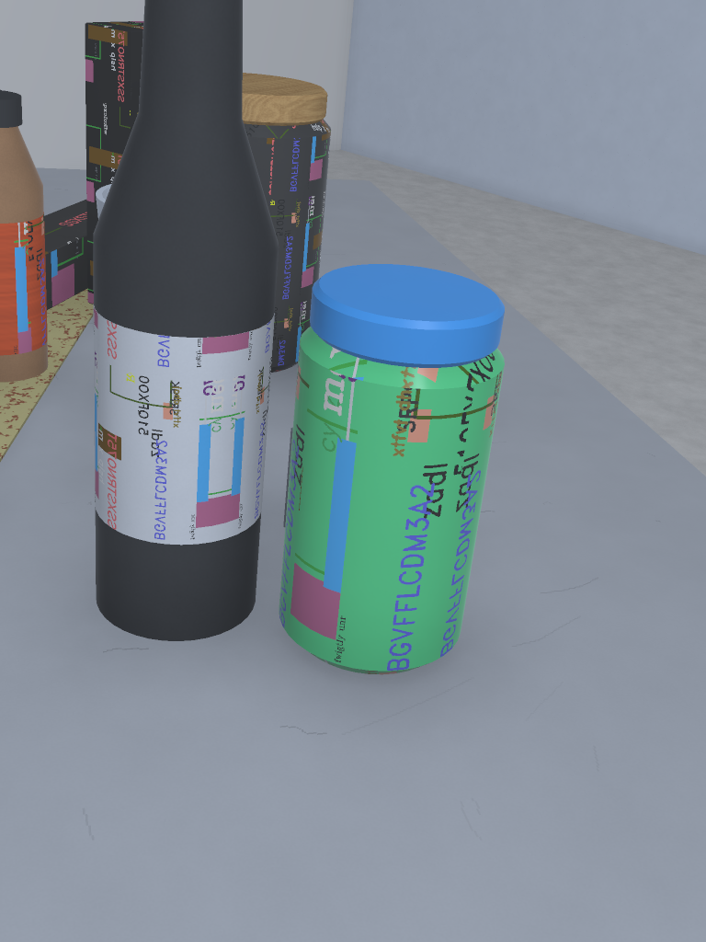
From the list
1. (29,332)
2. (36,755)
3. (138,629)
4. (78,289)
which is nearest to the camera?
(36,755)

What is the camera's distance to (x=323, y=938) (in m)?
0.294

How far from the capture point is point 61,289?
705mm

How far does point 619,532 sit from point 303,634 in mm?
181

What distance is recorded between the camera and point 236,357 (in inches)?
14.33

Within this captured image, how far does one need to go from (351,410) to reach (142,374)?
6.8cm

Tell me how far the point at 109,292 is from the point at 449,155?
401.6 cm

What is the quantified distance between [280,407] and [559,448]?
5.81 inches

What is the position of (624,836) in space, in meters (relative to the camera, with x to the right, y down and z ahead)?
(0.081, 0.109, 0.338)

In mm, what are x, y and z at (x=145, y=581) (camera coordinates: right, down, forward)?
(-72, 39, 394)

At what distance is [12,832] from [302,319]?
0.376 metres

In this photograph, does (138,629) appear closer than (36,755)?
No

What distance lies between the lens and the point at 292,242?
60.7 centimetres

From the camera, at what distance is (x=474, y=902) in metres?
0.310

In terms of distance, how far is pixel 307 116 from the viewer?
1.919 feet

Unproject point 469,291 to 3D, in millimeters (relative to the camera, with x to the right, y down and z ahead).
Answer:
(38, -59, 370)

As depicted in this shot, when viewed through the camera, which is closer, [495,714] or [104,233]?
[104,233]

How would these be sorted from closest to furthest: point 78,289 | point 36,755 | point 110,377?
point 36,755 → point 110,377 → point 78,289

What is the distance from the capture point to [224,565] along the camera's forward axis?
15.68 inches

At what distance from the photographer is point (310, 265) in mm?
625

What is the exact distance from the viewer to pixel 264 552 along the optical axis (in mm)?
465

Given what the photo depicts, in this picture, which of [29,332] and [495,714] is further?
[29,332]
